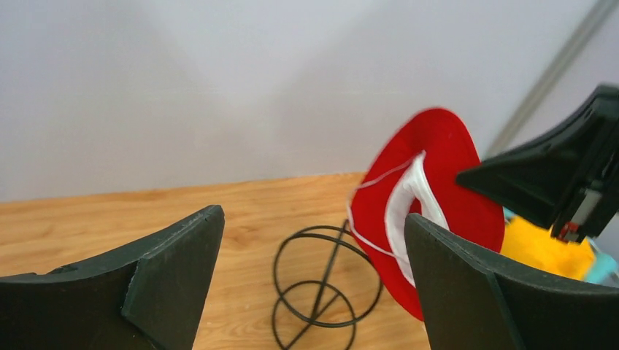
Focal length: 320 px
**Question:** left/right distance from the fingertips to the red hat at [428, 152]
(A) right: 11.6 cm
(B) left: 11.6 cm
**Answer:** (A) right: 11.6 cm

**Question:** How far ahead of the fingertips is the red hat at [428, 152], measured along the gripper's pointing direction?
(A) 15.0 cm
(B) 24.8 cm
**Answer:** (A) 15.0 cm

